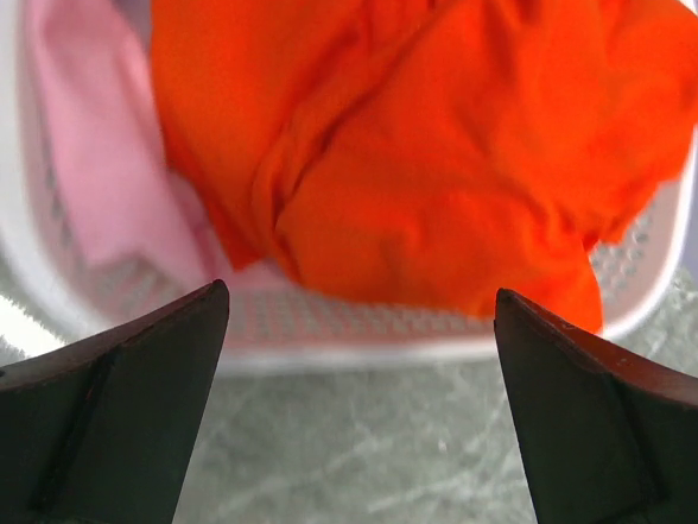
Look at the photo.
**The pink garment at (131, 209) never gets reached by a sideways scan starting at the image centre if the scan goes which way, right or left?**
right

**If the photo were rotated a quarter turn counterclockwise, would the pink garment at (131, 209) end up nearer the top or bottom?**
bottom

